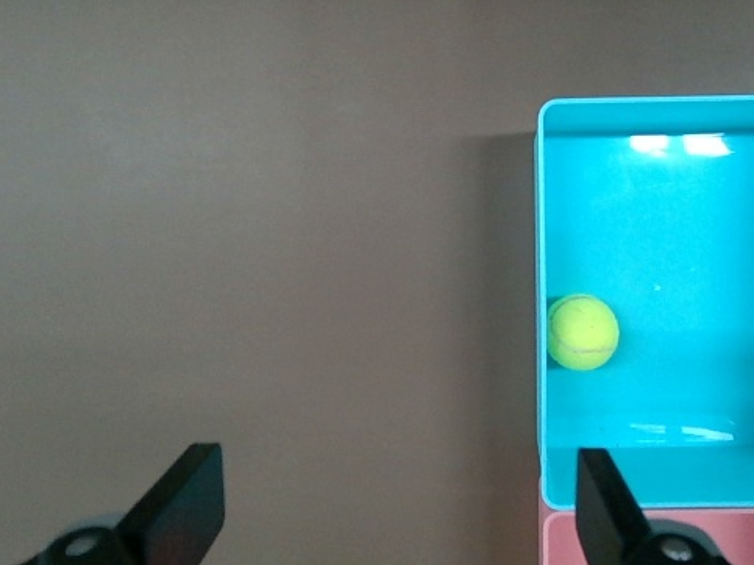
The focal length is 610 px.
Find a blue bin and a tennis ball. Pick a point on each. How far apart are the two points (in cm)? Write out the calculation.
Blue bin: at (692, 102), depth ≈ 45.3 cm
Tennis ball: at (581, 330), depth ≈ 49.9 cm
Gap across the image ≈ 19.3 cm
Depth gap = 49.9 − 45.3 = 4.6 cm
Straight-line distance = √(gap across the image² + depth gap²) = √(19.3² + 4.6²) = 19.8 cm
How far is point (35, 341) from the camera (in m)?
0.58
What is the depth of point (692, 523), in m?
0.57
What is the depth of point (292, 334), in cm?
57.1
